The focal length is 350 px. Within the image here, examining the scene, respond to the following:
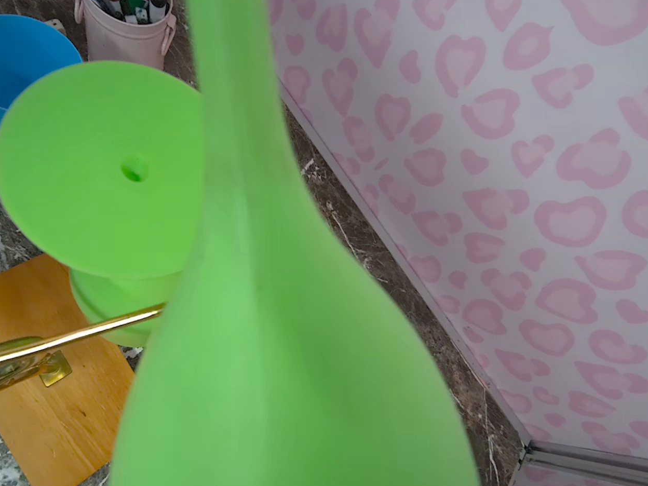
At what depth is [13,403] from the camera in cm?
30.2

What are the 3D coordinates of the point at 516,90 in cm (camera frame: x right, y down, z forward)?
(21.8, -16.2, 43.4)

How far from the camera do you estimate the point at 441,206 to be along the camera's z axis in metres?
0.568

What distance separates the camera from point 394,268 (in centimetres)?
62.5

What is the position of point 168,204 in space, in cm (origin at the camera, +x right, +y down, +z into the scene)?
(-5.2, -1.2, 11.3)

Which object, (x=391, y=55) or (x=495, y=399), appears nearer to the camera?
(x=391, y=55)

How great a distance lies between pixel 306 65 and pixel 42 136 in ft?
1.775

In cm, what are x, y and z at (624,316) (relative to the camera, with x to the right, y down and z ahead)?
(38.9, 9.1, 48.6)

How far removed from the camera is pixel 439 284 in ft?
2.130

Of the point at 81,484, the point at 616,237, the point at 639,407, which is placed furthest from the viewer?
the point at 639,407

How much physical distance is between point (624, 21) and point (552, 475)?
0.683m

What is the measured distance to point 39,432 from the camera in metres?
0.306

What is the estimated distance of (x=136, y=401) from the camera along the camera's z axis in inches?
2.19

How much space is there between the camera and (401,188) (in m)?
0.596

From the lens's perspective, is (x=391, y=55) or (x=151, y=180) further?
(x=391, y=55)

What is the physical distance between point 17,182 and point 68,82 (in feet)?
0.122

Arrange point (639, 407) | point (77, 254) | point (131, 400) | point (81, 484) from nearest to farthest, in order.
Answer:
point (131, 400) < point (77, 254) < point (81, 484) < point (639, 407)

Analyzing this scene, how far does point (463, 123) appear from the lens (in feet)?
1.597

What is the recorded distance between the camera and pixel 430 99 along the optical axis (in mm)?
497

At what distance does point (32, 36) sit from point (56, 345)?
30.9 centimetres

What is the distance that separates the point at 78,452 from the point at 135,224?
0.345 metres

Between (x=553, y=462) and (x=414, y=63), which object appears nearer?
(x=414, y=63)

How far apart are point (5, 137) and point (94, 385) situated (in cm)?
33.1
